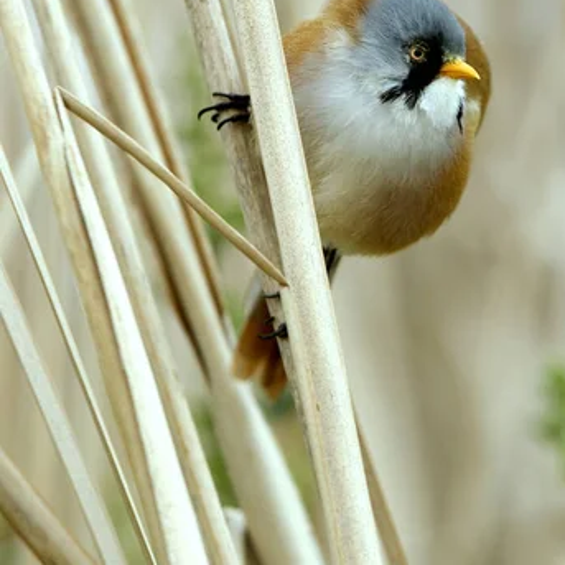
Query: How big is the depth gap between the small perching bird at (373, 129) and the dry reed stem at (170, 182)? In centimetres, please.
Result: 10.5 centimetres
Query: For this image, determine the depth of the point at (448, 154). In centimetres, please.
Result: 56.0 centimetres
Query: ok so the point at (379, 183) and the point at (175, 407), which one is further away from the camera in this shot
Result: the point at (379, 183)
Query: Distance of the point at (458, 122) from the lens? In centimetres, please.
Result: 55.9 centimetres
